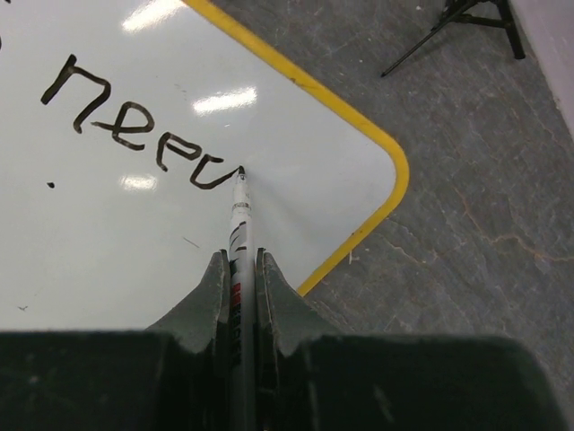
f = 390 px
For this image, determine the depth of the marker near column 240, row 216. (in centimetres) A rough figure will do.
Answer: Approximately 15 centimeters.
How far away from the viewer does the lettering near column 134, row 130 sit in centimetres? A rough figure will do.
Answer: Approximately 18 centimeters.
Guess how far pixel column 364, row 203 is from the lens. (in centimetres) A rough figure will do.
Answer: Approximately 20 centimeters.
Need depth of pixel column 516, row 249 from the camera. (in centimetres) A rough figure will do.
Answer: Approximately 47 centimeters.
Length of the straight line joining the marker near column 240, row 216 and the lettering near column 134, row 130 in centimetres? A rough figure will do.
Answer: Approximately 7 centimeters.
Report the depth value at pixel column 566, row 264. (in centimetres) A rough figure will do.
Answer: Approximately 49 centimeters.
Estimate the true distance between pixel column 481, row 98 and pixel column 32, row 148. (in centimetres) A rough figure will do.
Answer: Approximately 45 centimeters.
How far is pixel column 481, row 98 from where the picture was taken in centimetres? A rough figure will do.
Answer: Approximately 46 centimeters.
